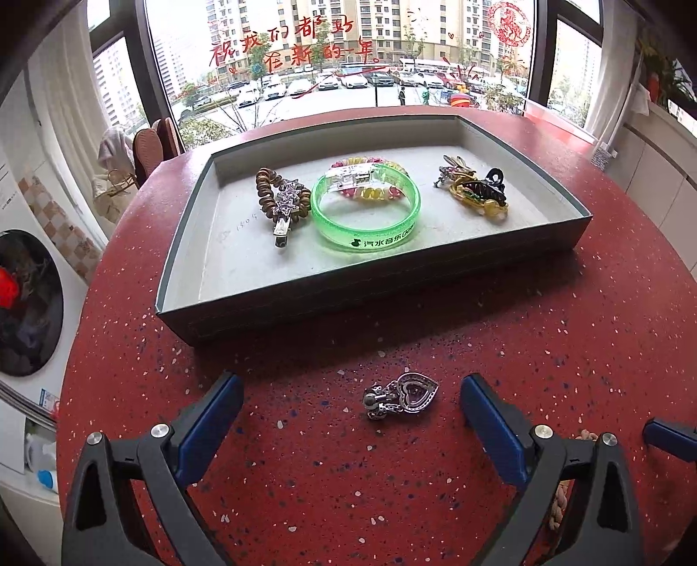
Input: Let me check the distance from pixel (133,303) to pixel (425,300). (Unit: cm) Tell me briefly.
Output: The real-world distance between pixel (133,303) and pixel (425,300) is approximately 21.2 cm.
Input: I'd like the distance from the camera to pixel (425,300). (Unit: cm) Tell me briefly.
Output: The camera is separated from pixel (425,300) by 14.4 cm.
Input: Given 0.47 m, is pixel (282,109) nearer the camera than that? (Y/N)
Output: N
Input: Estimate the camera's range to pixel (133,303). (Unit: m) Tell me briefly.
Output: Pixel (133,303) has a depth from the camera of 0.159 m.
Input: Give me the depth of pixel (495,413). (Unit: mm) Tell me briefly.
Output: The camera sees pixel (495,413) at a depth of 78 mm.
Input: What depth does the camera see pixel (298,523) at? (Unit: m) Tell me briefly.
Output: Along the camera's viewing axis, pixel (298,523) is 0.082 m out.
